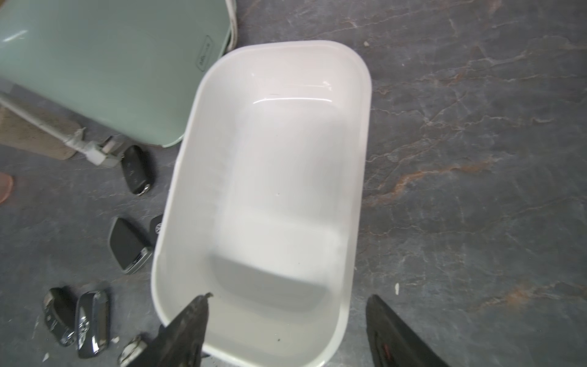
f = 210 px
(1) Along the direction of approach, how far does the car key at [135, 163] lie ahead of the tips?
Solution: approximately 0.194 meters
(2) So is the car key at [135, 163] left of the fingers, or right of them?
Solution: left
